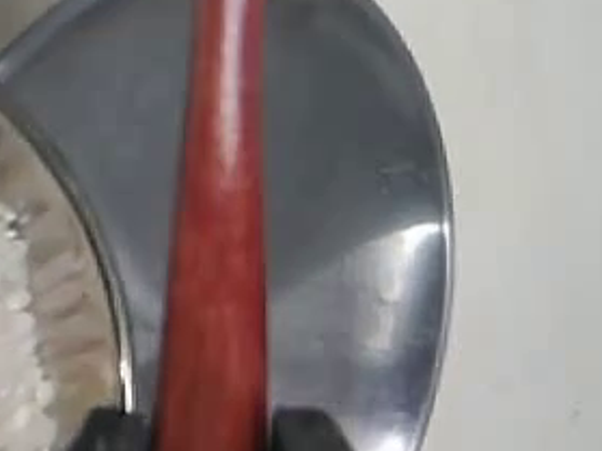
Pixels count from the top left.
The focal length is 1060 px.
Kindly provide the distance between point x=436, y=298 and point x=93, y=398. Report lengths in centimeters.
Answer: 18.1 cm
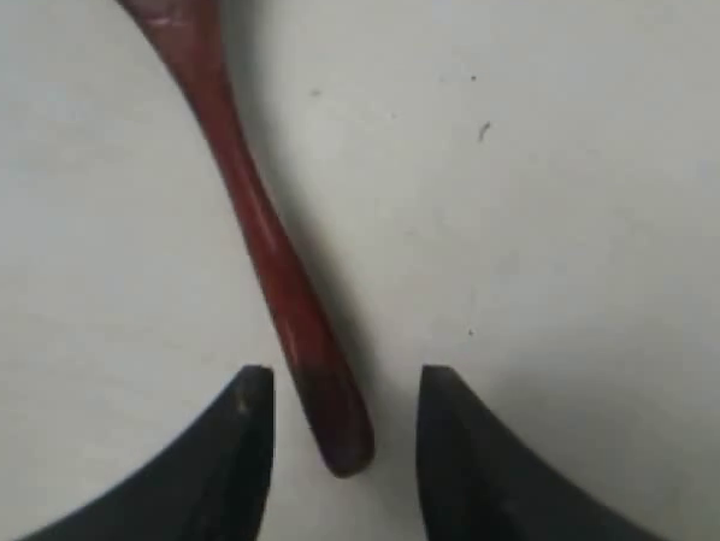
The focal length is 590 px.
Kindly provide the distance between point x=219, y=262 and point x=511, y=219. Report lengths in centimeters.
Answer: 7.4 cm
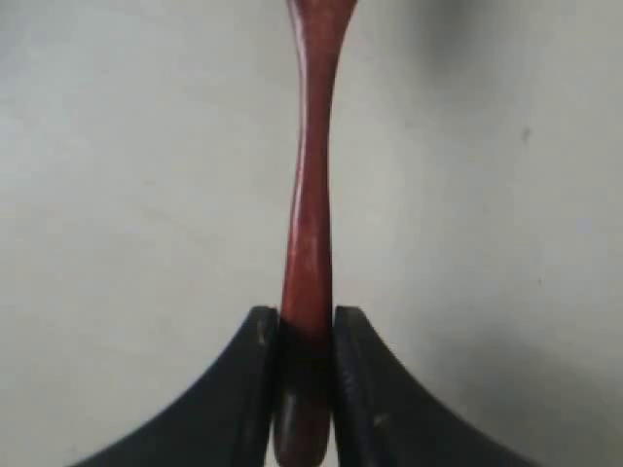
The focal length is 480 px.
Kindly provide the distance between point x=569, y=138 and point x=156, y=222. Report lengths in centimeters.
Answer: 15.4 cm
